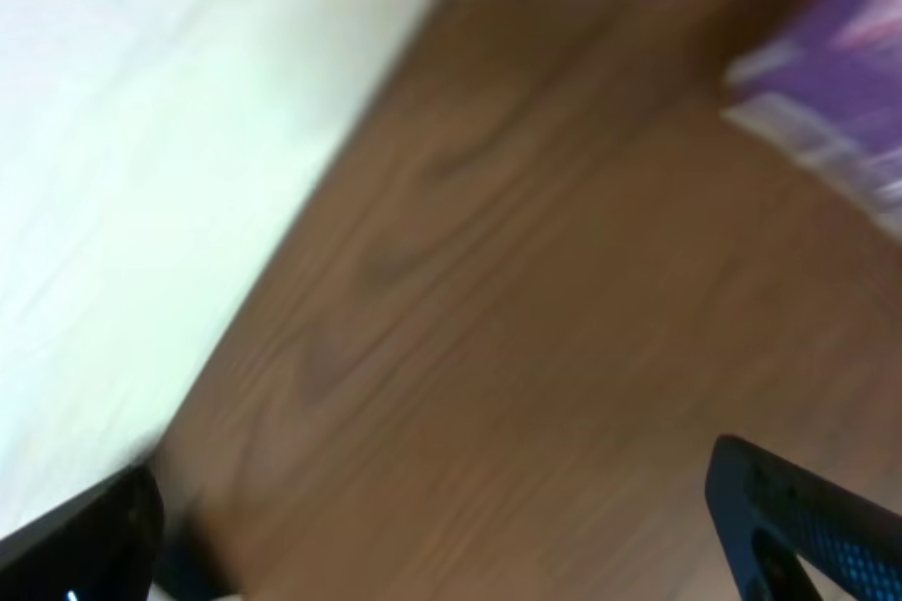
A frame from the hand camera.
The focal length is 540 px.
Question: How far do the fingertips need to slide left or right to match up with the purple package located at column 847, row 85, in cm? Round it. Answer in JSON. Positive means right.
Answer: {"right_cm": 17}

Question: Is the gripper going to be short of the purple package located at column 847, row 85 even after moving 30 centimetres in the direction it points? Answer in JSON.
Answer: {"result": false}

